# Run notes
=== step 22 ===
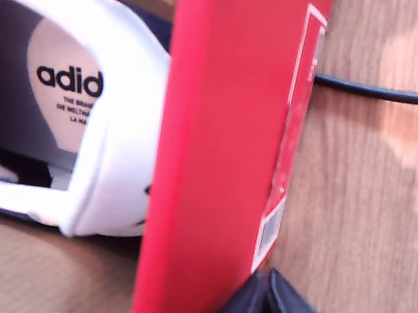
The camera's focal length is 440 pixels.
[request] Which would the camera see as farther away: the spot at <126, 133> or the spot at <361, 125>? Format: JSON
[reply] {"result": "spot at <361, 125>"}
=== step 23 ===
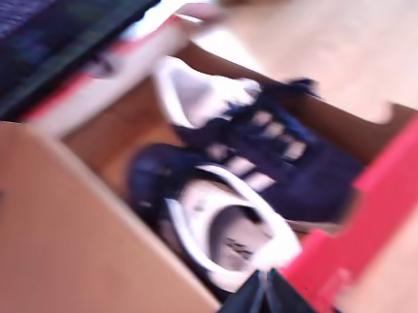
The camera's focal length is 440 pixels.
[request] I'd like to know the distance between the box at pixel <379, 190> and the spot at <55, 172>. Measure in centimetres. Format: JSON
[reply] {"result_cm": 27.3}
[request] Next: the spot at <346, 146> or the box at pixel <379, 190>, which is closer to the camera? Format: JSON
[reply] {"result": "box at pixel <379, 190>"}
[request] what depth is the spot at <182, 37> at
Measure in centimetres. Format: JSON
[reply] {"result_cm": 52.9}
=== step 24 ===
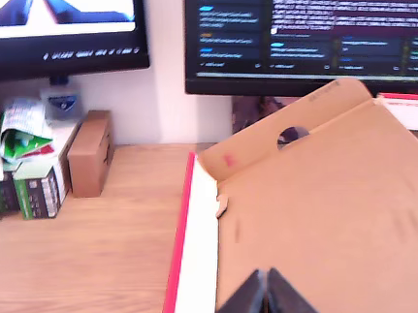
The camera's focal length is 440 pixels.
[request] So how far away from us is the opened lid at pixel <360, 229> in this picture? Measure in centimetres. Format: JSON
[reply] {"result_cm": 30.4}
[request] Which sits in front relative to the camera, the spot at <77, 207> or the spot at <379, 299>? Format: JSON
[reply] {"result": "spot at <379, 299>"}
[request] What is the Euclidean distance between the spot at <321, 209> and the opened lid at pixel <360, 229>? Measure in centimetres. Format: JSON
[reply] {"result_cm": 4.8}
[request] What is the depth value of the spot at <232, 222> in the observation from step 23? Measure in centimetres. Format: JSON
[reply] {"result_cm": 36.7}
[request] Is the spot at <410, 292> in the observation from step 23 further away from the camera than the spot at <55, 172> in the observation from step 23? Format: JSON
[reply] {"result": false}
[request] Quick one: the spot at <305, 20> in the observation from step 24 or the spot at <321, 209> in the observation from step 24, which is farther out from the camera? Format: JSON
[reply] {"result": "spot at <305, 20> in the observation from step 24"}
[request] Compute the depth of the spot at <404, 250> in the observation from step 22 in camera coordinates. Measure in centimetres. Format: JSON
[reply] {"result_cm": 17.0}
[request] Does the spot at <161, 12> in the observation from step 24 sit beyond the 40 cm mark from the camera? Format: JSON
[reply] {"result": true}
